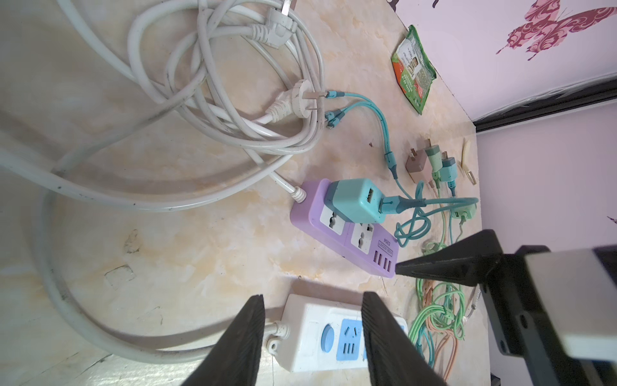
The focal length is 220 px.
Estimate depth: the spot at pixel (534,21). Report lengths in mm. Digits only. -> 477
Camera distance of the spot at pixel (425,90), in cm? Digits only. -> 46.5
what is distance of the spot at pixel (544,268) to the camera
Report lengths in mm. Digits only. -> 144
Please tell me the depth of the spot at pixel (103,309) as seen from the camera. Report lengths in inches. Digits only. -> 5.2
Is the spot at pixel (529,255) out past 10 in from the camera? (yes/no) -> No
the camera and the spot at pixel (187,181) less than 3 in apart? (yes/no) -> No
